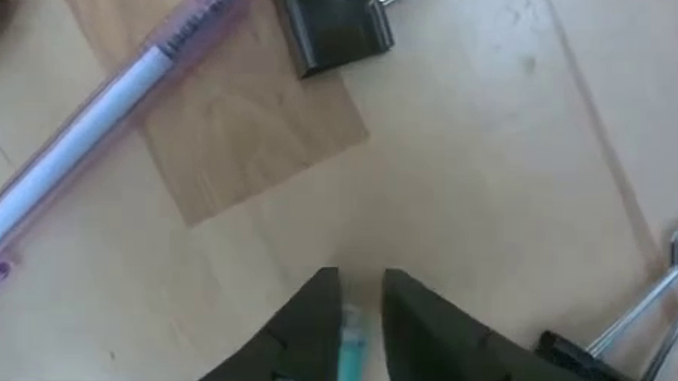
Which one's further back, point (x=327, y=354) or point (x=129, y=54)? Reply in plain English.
In this photo, of point (x=327, y=354) and point (x=129, y=54), the more distant one is point (x=129, y=54).
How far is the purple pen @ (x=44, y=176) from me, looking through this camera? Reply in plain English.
The purple pen @ (x=44, y=176) sits 108 mm from the camera.
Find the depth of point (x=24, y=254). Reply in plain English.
Point (x=24, y=254) lies at roughly 114 mm from the camera.
